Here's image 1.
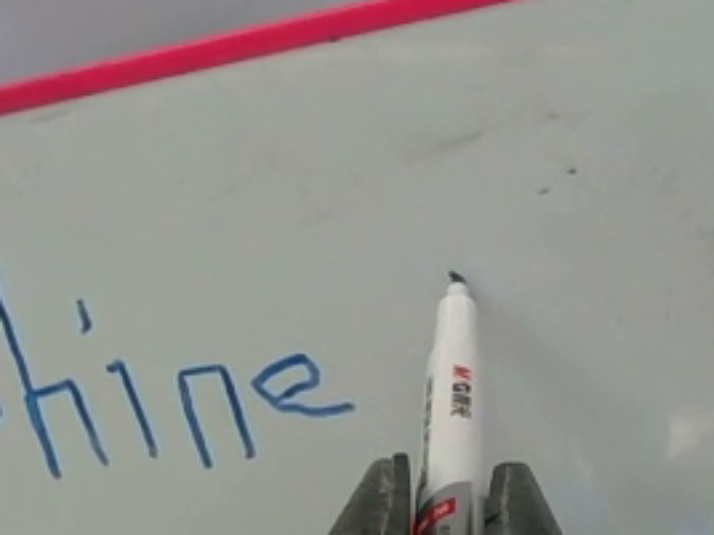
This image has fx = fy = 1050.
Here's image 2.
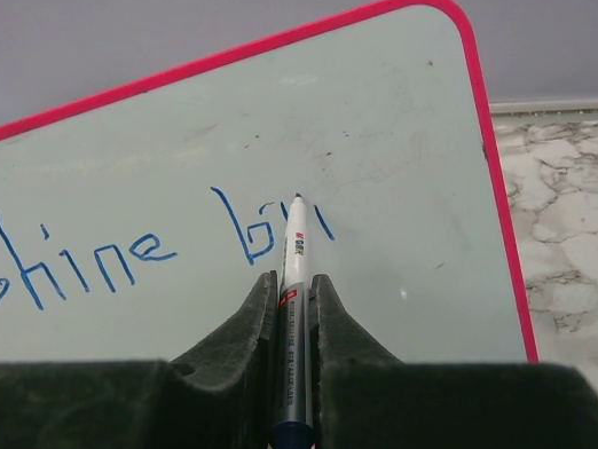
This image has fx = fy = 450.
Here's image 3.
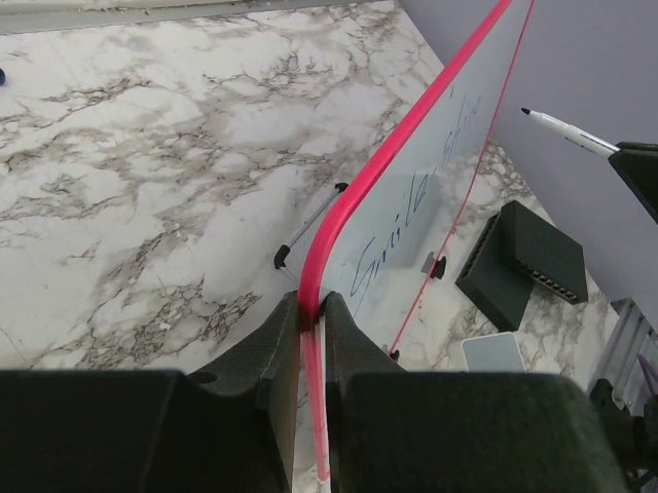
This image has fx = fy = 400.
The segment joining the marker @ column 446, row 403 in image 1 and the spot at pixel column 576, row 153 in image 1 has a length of 5.6cm.
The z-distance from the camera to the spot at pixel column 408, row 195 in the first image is 19.3cm.
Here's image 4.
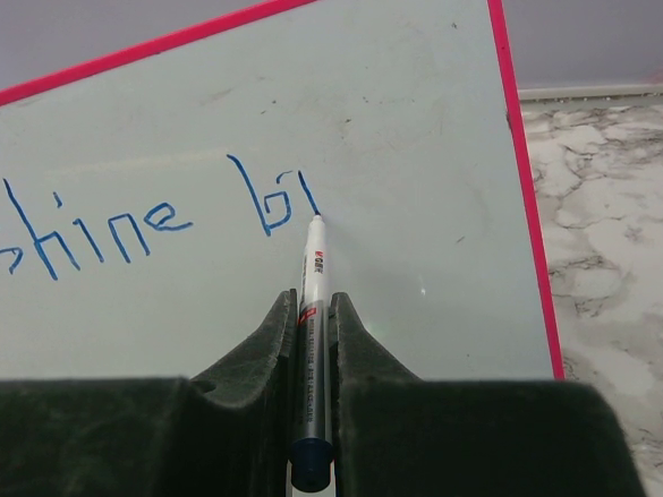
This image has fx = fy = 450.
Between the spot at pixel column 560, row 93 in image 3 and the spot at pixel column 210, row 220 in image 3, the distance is 59.3cm.
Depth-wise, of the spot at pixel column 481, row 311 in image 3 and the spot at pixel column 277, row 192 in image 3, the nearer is the spot at pixel column 277, row 192 in image 3.
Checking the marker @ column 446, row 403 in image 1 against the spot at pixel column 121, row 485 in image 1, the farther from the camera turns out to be the spot at pixel column 121, row 485 in image 1.
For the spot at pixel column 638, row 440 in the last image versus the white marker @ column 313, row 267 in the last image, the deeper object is the spot at pixel column 638, row 440 in the last image.
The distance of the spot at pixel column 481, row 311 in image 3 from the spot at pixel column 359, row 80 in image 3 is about 36.6cm.
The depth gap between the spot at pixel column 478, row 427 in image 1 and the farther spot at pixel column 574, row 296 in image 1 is 3.7cm.
